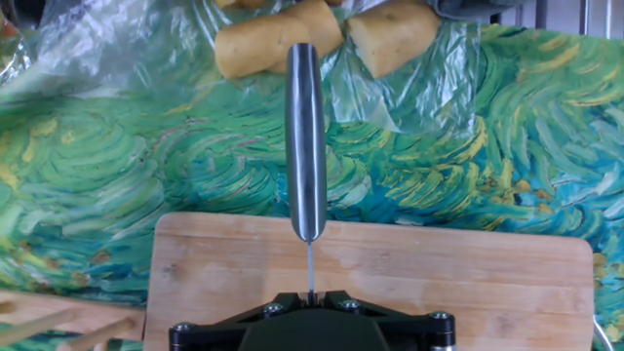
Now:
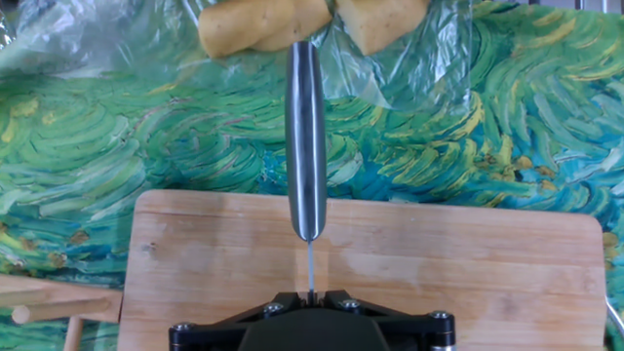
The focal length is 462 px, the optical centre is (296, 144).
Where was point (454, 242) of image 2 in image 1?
[456, 264]
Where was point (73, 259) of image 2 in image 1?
[96, 278]
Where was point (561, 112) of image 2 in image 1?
[560, 137]
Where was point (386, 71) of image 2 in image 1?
[395, 94]
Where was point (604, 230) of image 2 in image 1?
[595, 251]
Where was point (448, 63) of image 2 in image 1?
[455, 88]
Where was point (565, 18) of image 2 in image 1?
[569, 43]
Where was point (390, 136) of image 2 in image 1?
[397, 158]
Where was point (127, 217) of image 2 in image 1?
[147, 237]
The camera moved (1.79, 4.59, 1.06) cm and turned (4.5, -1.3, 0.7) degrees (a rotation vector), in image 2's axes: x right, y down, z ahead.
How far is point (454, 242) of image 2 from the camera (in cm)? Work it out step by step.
Same point in image 1: (456, 264)
Lens distortion: small
Without the rotation = (456, 264) rotated by (-4.5, 1.3, -0.7) degrees = (474, 303)
Parallax in y = 303 − 242 = 61 px
Pixels from centre = 303 − 144 = 159 px
Depth = (focal length × move down − pixels from centre × move ahead) / parallax = (462 × 4.59 − 159 × 1.06) / 61 = (2120.58 − 168.54) / 61 = 1952.04 / 61 = 32.0 cm
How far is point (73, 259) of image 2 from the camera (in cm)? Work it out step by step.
Same point in image 1: (96, 278)
Lens distortion: small
Without the rotation = (96, 278) rotated by (-4.5, 1.3, -0.7) degrees = (105, 319)
Parallax in y = 319 − 259 = 60 px
Pixels from centre = 319 − 144 = 175 px
Depth = (focal length × move down − pixels from centre × move ahead) / parallax = (462 × 4.59 − 175 × 1.06) / 60 = (2120.58 − 185.5) / 60 = 1935.08 / 60 = 32.3 cm
